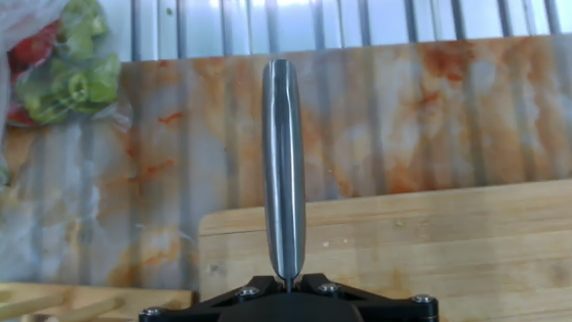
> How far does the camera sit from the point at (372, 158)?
38.2 centimetres.
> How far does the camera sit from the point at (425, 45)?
39.8 centimetres.
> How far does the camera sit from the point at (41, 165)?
39.3 centimetres.
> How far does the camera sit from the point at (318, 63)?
40.0 centimetres.
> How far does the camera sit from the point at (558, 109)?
38.2 centimetres.
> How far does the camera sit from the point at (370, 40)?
40.2 centimetres.
